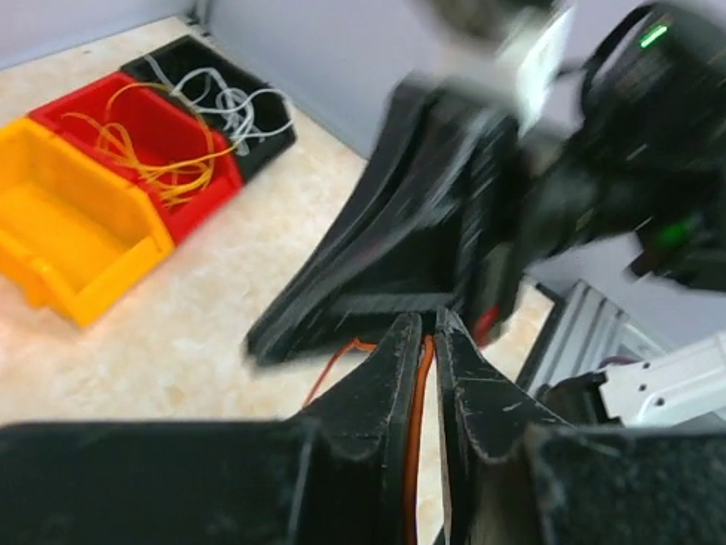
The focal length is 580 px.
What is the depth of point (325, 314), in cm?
21.9
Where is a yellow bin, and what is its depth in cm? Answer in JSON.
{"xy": [33, 208], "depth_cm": 58.0}
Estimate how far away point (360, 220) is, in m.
0.227
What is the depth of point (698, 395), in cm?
48.7
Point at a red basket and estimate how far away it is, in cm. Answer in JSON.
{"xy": [168, 137], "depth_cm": 65.8}
